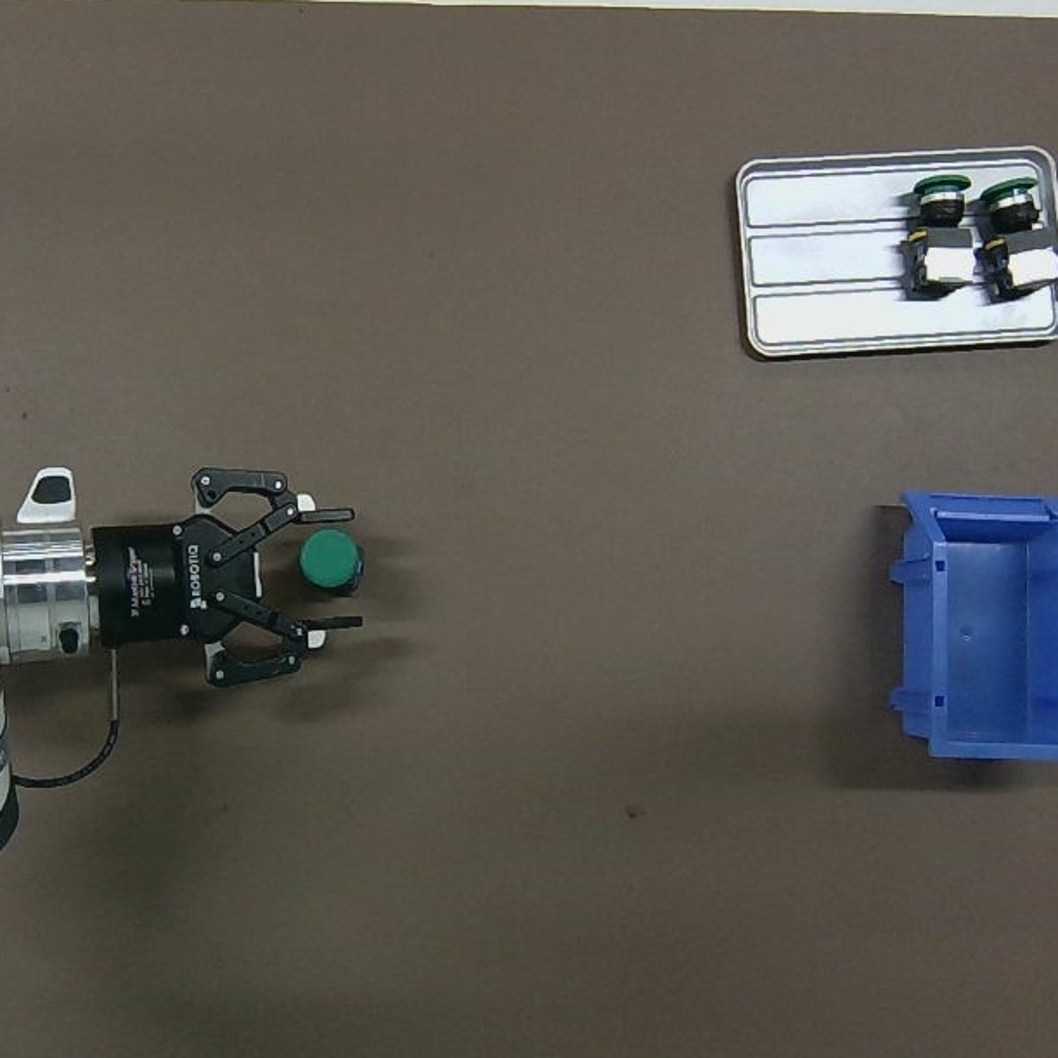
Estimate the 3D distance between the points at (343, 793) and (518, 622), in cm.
17.4
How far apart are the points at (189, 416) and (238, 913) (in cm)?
35.4
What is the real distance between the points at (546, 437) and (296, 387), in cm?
18.4
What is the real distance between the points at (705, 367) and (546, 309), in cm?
12.4
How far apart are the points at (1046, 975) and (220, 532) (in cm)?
64.6
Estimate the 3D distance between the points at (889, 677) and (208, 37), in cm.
68.1
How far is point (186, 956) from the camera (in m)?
0.823
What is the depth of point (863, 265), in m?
0.871
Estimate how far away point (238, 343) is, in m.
0.867
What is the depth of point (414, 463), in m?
0.861
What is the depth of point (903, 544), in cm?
84.4
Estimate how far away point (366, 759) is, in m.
0.843
